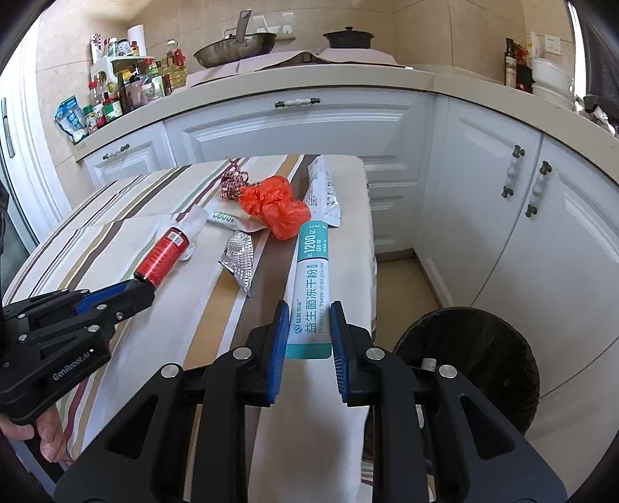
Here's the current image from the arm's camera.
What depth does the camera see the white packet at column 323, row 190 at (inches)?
9.8 in.
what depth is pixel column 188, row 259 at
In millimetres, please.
216 mm.
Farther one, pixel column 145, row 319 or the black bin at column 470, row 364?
The black bin at column 470, row 364.
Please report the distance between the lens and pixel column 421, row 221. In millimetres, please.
831 mm.
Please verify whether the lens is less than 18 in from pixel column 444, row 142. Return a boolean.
False
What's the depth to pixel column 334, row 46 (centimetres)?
63.6 cm.
